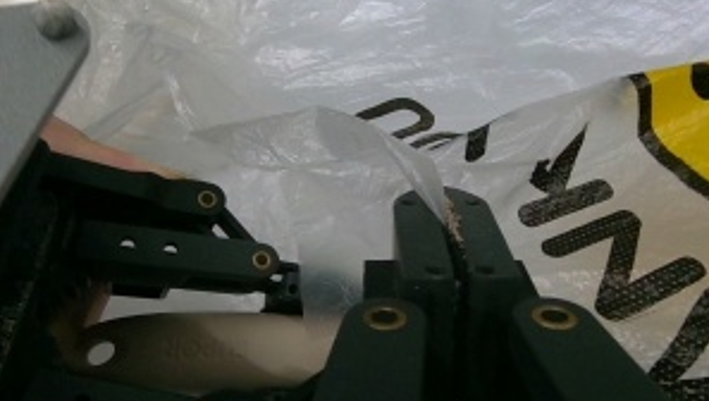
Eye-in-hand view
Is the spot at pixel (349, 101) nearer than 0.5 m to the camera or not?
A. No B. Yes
B
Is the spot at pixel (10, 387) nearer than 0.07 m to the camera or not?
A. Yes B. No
B
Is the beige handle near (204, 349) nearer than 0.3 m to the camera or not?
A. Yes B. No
A
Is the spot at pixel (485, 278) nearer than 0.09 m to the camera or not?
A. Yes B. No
A
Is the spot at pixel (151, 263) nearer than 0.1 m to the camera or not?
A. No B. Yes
A
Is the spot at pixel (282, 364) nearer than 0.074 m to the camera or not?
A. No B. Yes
A
